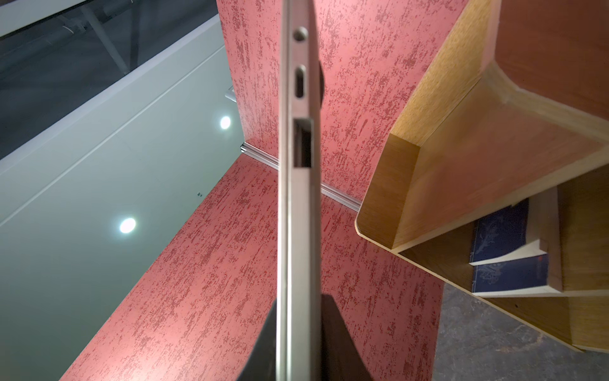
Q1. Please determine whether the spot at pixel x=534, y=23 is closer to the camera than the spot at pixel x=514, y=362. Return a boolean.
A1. true

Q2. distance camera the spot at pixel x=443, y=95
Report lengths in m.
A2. 0.39 meters

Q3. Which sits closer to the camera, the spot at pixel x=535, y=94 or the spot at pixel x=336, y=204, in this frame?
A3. the spot at pixel x=535, y=94

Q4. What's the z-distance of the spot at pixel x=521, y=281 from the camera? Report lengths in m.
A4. 0.29 meters

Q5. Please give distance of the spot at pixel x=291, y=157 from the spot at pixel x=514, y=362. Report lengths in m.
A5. 0.66 meters

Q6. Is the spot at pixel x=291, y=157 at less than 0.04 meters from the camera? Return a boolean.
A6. false

